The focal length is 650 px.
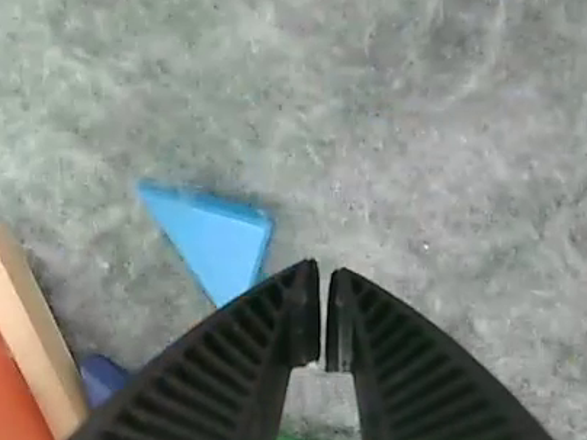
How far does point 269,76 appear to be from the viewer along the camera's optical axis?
6.23 inches

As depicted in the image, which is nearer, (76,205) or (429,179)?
(429,179)

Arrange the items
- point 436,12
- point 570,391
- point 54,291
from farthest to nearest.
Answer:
point 54,291 > point 570,391 > point 436,12

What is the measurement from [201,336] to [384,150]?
7.3 centimetres

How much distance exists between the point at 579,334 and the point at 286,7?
109 millimetres

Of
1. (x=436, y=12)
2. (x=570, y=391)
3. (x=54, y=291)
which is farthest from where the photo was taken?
(x=54, y=291)

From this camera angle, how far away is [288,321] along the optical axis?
4.47 inches

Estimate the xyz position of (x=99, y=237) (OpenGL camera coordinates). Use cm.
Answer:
(-5.1, -0.4, -18.1)

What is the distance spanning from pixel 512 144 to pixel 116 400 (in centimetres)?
10.4

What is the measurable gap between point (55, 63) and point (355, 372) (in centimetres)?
11.1

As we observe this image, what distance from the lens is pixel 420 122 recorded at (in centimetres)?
15.4

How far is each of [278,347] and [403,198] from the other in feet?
0.218

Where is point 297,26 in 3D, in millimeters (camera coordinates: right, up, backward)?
(1, 46, -153)

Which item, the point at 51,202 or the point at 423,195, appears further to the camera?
the point at 51,202

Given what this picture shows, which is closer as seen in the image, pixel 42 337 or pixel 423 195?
pixel 423 195

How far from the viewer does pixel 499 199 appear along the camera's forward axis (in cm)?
15.6

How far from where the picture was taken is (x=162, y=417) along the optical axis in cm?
9.1

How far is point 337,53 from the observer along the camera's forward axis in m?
0.153

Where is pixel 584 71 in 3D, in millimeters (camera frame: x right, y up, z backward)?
(66, 34, -142)

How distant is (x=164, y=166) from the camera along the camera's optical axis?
0.171 m

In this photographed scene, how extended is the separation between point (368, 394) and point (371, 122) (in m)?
0.077

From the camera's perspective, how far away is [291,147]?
0.533 ft

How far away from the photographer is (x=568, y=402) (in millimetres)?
170
